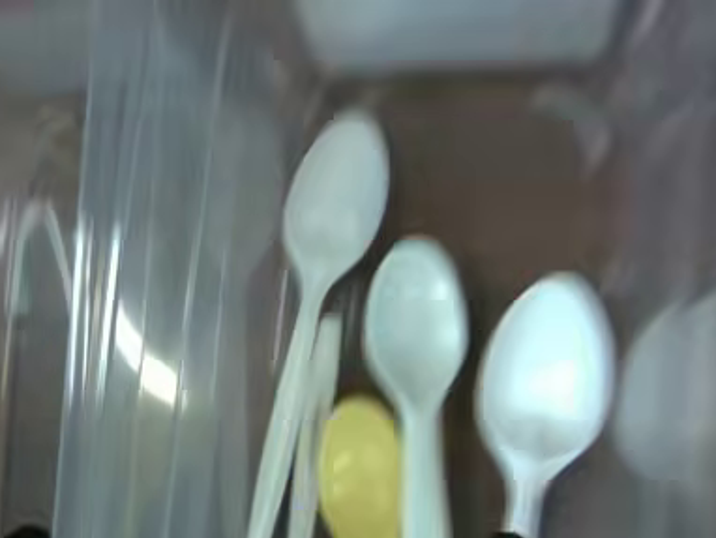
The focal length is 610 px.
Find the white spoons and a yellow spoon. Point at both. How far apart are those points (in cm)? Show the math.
White spoons: pixel (415, 319), depth ≈ 21.1 cm
Yellow spoon: pixel (362, 492), depth ≈ 21.0 cm
Offset in the image plane ≈ 6.2 cm
Depth offset = 21.1 − 21.0 = 0.1 cm
Total distance = √(offset in the image plane² + depth offset²) = √(6.2² + 0.1²) = 6.2 cm
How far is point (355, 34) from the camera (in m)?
0.231
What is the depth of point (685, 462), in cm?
18.7
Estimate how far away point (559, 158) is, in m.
0.204
